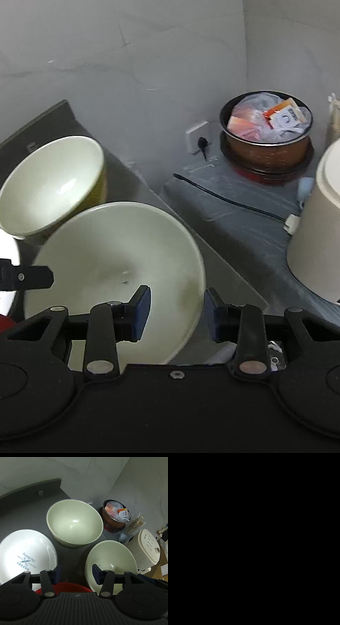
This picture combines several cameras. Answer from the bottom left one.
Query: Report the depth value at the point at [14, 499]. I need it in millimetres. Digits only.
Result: 268
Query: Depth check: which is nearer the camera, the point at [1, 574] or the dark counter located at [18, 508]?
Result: point at [1, 574]
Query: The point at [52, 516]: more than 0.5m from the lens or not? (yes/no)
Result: no
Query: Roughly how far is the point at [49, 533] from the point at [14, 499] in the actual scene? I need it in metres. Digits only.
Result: 0.215
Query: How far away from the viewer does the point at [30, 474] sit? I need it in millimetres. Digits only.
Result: 248
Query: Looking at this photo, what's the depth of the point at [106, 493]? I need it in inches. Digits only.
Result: 29.8
